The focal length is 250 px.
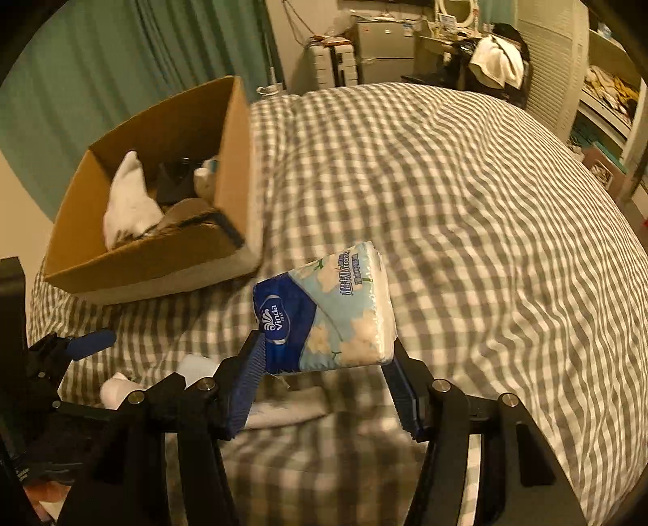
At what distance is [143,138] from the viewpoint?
20.8cm

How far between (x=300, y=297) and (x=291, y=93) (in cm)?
215.7

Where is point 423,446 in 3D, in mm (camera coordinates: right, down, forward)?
(51, 89, 97)

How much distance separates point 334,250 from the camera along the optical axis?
0.209 meters

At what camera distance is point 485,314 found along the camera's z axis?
0.150m

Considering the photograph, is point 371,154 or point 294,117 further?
point 294,117

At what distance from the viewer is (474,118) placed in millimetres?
284

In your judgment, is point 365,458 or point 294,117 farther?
point 294,117

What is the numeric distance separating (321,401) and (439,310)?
9.6cm

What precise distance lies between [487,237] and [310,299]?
0.165 metres

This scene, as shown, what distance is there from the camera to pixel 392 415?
0.120 meters

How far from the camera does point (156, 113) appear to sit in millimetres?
188

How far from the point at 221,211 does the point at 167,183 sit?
0.536 feet

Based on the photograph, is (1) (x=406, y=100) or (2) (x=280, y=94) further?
(2) (x=280, y=94)

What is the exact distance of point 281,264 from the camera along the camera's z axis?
8.07 inches

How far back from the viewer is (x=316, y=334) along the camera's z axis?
0.101 metres

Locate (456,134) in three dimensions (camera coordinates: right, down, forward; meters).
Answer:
(0.172, -0.177, 0.254)

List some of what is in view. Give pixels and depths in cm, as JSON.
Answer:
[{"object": "checked bed", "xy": [466, 211], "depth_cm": 20.6}]
